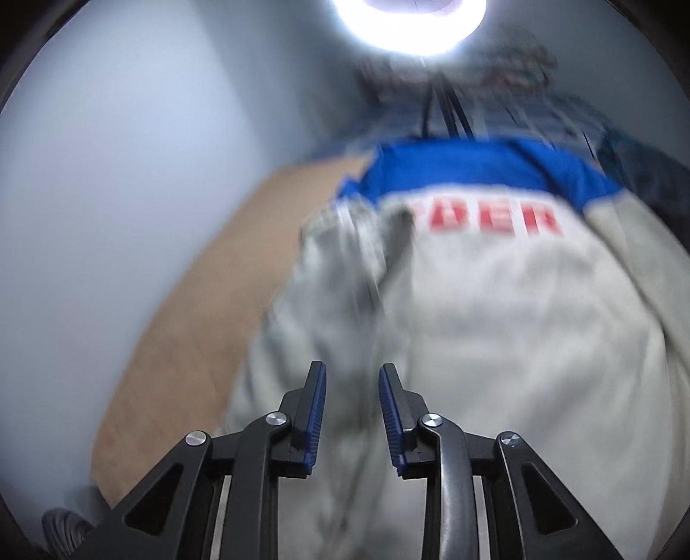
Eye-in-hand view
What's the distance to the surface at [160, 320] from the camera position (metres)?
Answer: 0.339 m, roughly.
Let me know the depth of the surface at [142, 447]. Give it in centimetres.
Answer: I'd say 20.7 cm.
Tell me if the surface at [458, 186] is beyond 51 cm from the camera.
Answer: no
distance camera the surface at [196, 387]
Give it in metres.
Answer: It's about 0.238 m away.
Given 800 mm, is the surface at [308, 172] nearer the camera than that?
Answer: yes
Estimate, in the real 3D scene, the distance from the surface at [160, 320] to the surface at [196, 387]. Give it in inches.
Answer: That's roughly 6.9 in.
